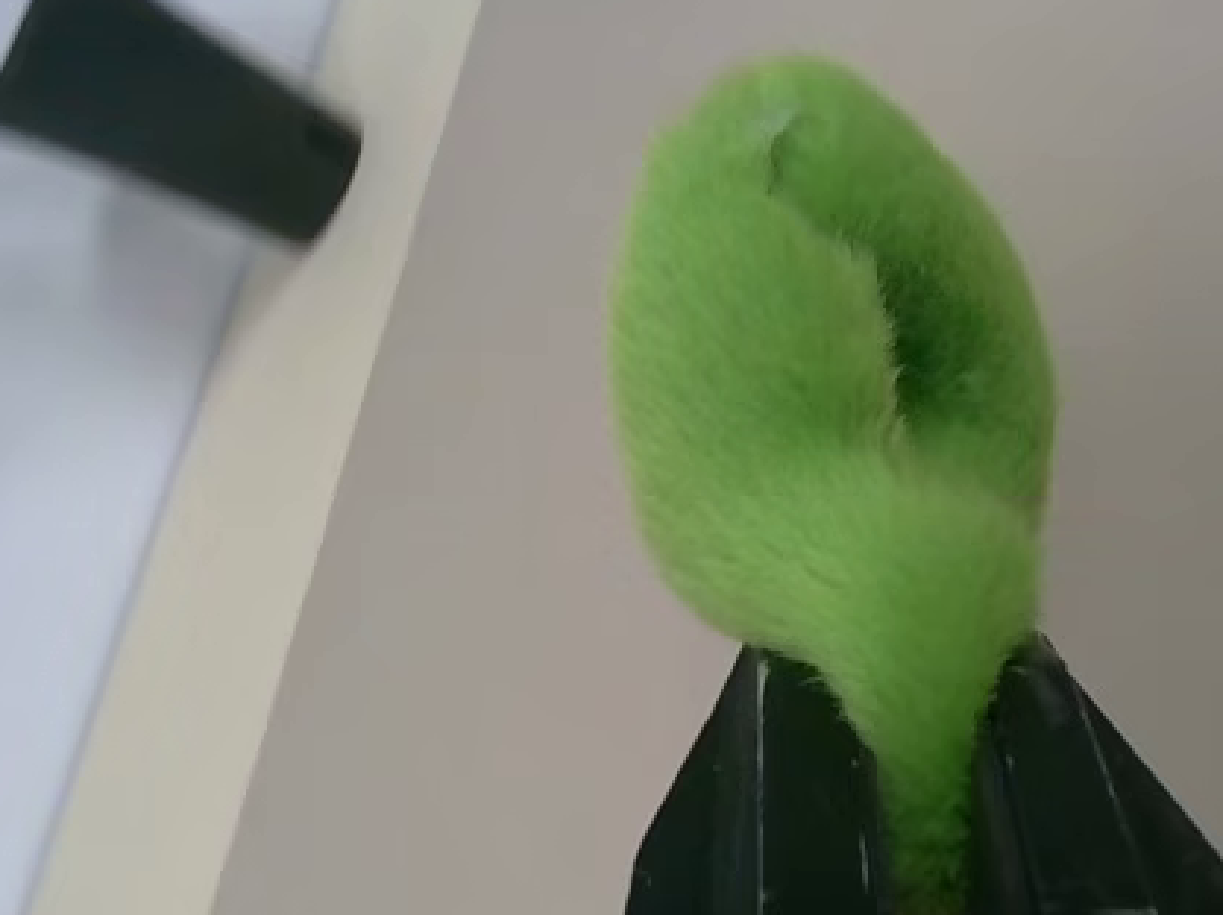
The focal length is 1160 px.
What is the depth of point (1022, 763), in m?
0.067
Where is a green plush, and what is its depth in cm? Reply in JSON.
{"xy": [831, 359], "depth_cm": 7.8}
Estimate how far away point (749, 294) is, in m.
0.078
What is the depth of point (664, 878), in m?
0.065
